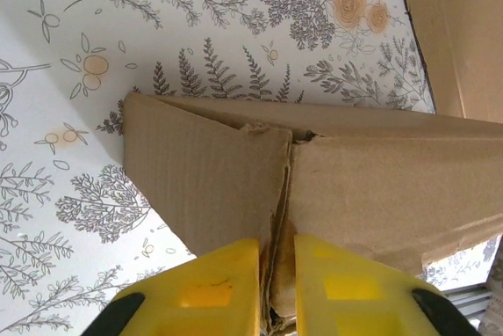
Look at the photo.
**Question:** How far forward is the fern-print cloth at (x=239, y=8), measured from the fingertips along where the gripper points, in m? Format: JSON
**Answer:** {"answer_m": 0.183}

**Question:** sideways move needed to align with the fern-print cloth at (x=239, y=8), in m? Format: JSON Use signs: + is right.
**Answer:** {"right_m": -0.025}

**Question:** Figure out the distance from the fingertips to the cardboard at (x=401, y=188). [m] Format: JSON
**Answer:** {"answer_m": 0.052}

